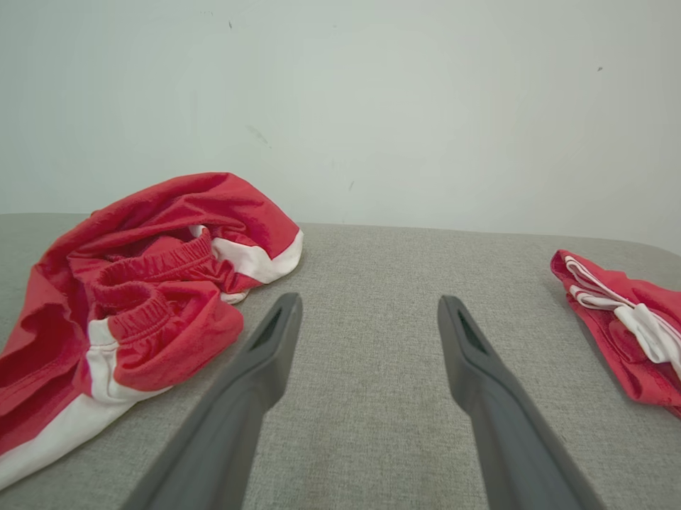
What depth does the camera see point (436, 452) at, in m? About 0.174 m.
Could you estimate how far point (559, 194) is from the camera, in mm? About 548 mm.
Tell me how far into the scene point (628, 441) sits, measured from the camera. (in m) About 0.169 m.
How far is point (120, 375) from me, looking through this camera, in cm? About 18.2 cm.
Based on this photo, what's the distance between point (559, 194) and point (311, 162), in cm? About 42.1 cm.
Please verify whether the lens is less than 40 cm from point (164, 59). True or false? False.
